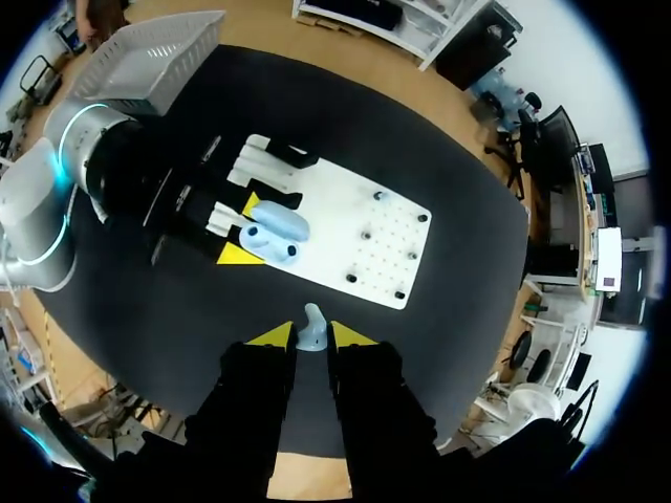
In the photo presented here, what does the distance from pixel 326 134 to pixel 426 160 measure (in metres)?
0.177

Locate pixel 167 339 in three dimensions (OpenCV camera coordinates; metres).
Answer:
(-0.224, 0.138, 0.245)

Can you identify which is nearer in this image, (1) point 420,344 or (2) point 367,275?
(2) point 367,275

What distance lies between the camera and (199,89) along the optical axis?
0.263 m

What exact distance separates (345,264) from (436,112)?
1615mm

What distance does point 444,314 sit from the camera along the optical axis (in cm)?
32.9

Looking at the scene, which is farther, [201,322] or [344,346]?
[201,322]

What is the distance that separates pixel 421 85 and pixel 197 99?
1.709 meters

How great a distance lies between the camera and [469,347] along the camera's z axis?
342 mm

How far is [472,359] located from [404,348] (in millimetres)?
208

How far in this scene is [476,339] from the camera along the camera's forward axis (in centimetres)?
34.7

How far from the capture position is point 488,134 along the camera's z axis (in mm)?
1366

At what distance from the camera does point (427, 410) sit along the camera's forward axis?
32.1 cm

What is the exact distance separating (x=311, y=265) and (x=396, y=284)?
127 millimetres

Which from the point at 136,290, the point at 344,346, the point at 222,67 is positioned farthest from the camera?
the point at 222,67

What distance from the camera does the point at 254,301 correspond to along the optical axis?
0.274 metres

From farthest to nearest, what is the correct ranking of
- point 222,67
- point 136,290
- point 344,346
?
point 222,67 > point 136,290 > point 344,346

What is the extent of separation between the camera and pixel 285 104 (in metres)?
0.290

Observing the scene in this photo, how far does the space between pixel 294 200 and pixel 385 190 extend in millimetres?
141

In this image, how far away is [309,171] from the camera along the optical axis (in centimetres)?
28.7

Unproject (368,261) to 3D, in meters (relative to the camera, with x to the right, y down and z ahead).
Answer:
(0.065, 0.023, 0.298)

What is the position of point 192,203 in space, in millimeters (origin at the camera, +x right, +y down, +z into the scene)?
(-174, -55, 261)

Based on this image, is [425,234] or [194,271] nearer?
[194,271]
